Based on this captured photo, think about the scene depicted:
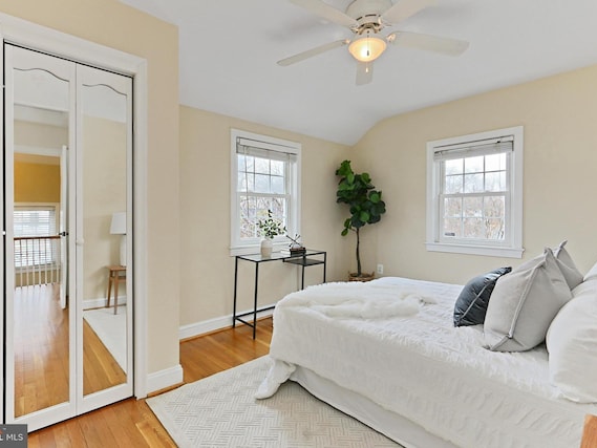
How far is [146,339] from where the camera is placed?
7.00 feet

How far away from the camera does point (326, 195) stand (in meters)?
4.55

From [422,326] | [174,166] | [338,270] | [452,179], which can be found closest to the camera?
[422,326]

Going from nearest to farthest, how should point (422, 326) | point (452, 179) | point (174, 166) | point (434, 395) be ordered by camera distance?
point (434, 395) < point (422, 326) < point (174, 166) < point (452, 179)

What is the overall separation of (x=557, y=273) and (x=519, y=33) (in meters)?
2.00

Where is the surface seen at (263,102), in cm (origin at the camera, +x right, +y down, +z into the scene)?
(-37, -130, 340)

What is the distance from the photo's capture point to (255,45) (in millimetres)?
2609

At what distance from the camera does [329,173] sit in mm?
4556

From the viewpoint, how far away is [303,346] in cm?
209

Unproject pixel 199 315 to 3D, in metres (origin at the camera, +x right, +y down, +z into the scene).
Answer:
(-1.01, 0.93, 3.23)

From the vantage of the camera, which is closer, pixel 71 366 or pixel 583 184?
pixel 71 366

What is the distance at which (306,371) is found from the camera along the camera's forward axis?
7.06 feet

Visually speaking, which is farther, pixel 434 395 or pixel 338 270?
pixel 338 270

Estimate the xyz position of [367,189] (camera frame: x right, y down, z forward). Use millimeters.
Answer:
(946, -474, 4417)

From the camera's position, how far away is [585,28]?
2.46 metres

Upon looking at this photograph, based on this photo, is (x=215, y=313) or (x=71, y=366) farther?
(x=215, y=313)

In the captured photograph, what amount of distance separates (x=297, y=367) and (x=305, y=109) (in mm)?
2791

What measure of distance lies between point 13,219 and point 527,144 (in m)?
4.19

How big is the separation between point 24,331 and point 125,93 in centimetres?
153

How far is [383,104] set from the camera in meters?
3.89

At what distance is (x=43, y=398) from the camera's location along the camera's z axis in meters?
1.79

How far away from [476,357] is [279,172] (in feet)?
10.1

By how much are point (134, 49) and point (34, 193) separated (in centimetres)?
110
